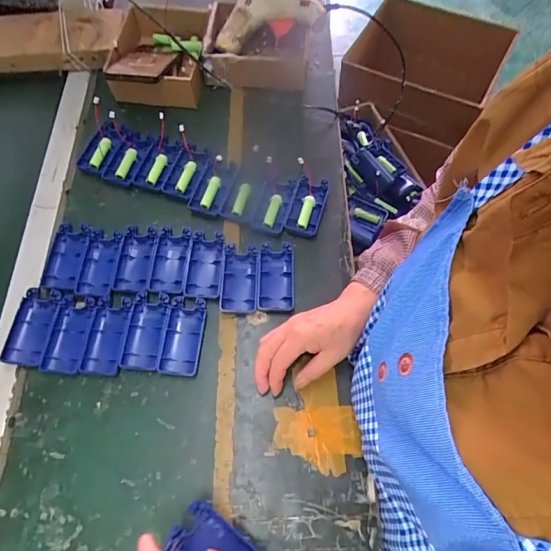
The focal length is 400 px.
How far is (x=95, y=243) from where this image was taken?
0.535 meters

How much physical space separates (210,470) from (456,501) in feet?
0.877

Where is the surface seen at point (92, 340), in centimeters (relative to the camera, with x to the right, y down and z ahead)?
(-22.0, 7.9, 48.4)

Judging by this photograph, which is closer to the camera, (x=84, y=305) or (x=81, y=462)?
(x=81, y=462)

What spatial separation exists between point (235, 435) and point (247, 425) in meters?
0.017

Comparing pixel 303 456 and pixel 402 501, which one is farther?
pixel 303 456

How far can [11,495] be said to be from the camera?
419 mm

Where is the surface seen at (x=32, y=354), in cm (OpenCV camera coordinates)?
(-28.4, 9.3, 47.1)

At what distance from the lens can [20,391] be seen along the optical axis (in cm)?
46.3

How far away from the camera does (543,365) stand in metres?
0.214

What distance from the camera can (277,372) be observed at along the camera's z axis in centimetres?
43.4

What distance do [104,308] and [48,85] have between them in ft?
1.475

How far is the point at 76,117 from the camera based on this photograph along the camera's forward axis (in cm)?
61.4

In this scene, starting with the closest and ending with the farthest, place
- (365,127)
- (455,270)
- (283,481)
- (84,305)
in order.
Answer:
(455,270)
(283,481)
(84,305)
(365,127)

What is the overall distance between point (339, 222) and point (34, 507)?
48.1 centimetres

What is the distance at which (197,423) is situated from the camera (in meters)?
0.451

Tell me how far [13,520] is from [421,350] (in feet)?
1.431

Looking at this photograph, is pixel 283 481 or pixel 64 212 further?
pixel 64 212

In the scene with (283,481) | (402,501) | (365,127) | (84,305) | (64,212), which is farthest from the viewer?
(365,127)

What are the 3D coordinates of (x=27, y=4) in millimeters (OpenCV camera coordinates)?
(-614, -671, 993)

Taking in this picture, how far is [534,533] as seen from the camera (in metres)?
0.205

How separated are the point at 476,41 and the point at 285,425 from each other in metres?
1.195

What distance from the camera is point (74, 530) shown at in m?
0.406
